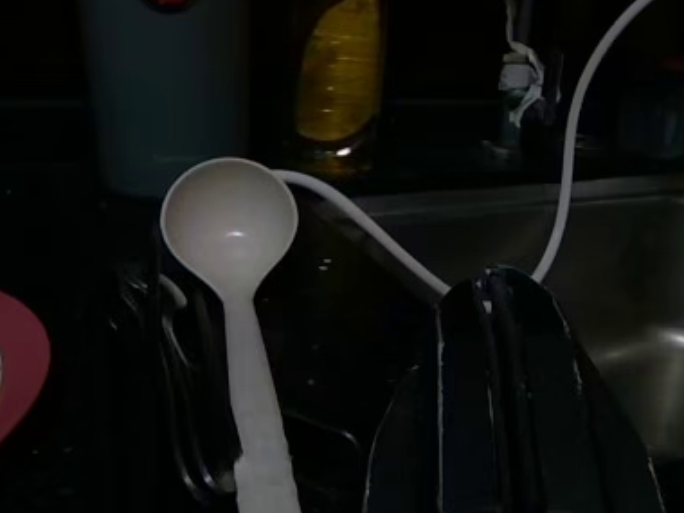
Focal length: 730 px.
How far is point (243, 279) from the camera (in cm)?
37.3
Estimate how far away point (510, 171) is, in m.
0.73
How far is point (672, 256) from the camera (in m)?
0.81
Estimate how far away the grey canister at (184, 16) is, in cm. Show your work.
Actual span: about 10.6 cm
Endpoints: (81, 16), (243, 16)
Span in the image = 243 - 81 = 162 px
Depth = focal length * actual span / span in the image = 730 * 10.6 / 162 = 47.8 cm
